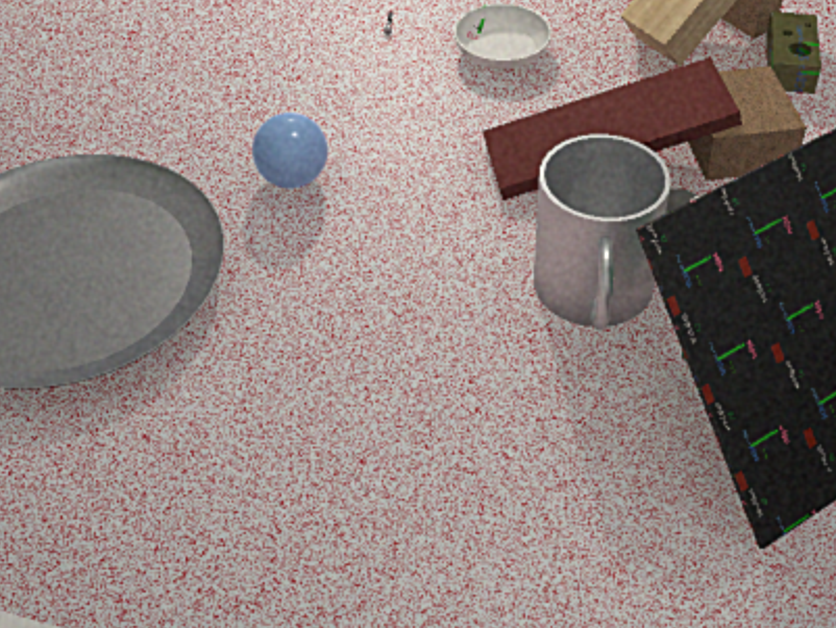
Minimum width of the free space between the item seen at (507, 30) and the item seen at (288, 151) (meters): 0.164 m
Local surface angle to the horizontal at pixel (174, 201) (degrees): 21 deg
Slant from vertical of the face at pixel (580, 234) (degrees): 0 deg
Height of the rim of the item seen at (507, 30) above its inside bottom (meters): 0.018 m
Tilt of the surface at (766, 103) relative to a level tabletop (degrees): 0 deg
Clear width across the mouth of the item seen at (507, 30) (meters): 0.081 m
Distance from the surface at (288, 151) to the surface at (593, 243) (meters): 0.252 m
